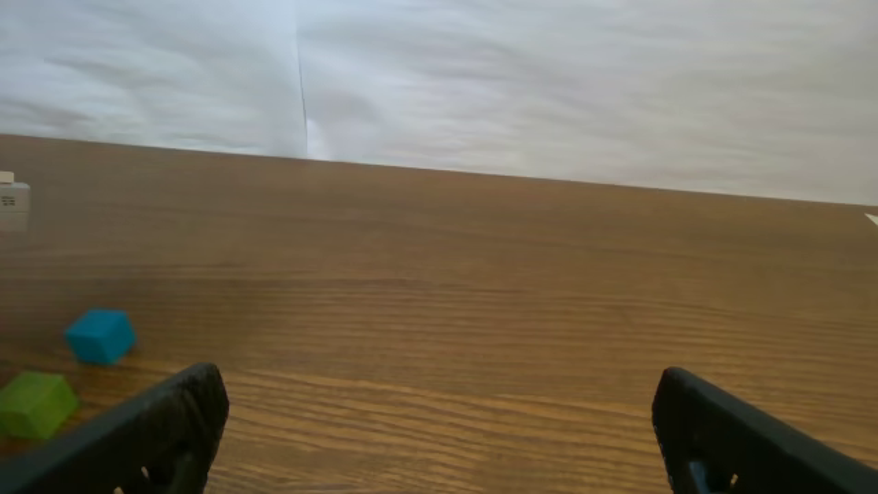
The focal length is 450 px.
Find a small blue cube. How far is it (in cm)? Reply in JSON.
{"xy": [102, 338], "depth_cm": 30.6}
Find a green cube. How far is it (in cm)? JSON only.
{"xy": [37, 398], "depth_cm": 25.6}
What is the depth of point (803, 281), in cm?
44.5
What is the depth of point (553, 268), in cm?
44.4
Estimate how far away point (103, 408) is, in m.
0.285
